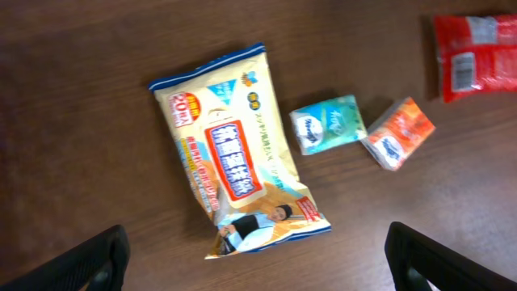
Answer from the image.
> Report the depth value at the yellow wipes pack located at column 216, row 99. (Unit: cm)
Around 28.4 centimetres.
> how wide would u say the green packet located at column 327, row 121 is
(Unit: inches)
2.1 inches, roughly.
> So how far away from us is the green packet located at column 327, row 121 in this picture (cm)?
Looks like 29.9 centimetres.
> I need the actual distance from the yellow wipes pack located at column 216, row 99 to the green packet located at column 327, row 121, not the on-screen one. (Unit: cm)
Approximately 12.7 centimetres.
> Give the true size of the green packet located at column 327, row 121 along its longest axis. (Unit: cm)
I'd guess 7.6 centimetres.
